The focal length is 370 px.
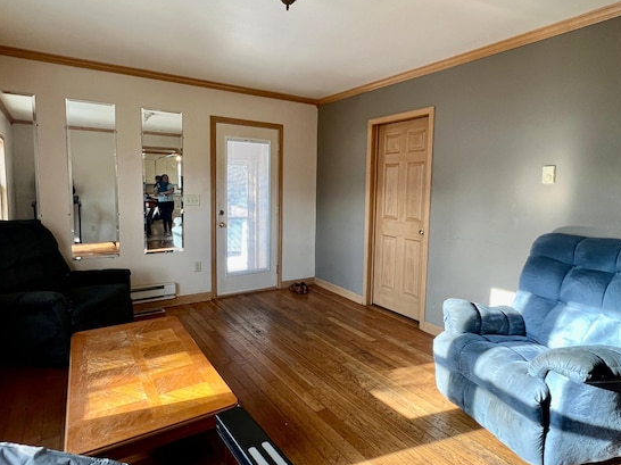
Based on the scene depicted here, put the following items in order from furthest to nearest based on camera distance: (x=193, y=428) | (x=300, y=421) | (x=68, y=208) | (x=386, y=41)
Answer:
1. (x=68, y=208)
2. (x=386, y=41)
3. (x=300, y=421)
4. (x=193, y=428)

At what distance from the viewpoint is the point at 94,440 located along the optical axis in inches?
54.7

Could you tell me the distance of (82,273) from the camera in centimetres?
333

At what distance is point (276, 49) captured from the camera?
9.80 feet

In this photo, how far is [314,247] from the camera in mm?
5080

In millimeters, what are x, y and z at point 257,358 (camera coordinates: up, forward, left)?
(-976, 2923, 414)

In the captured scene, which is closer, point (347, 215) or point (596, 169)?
point (596, 169)

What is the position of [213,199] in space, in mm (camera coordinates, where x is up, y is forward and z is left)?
(379, 4205, 1107)

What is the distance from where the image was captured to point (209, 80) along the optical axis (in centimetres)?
393

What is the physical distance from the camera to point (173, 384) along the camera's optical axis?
1776 millimetres

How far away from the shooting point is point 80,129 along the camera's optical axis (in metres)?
3.42

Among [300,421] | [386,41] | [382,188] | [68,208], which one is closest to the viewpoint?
[300,421]

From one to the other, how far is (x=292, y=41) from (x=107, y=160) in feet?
6.99

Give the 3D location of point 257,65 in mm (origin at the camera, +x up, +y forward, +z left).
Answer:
(1549, 3391, 492)

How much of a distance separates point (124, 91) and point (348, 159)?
2.47m

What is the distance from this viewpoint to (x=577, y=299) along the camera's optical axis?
7.22 ft

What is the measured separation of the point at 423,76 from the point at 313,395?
9.48 ft

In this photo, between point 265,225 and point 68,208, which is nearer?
point 68,208

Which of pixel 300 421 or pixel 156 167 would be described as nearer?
pixel 300 421

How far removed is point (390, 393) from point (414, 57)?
2.66 metres

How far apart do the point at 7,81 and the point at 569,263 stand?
177 inches

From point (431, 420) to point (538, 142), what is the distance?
1998 millimetres

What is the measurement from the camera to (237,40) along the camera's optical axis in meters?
2.80
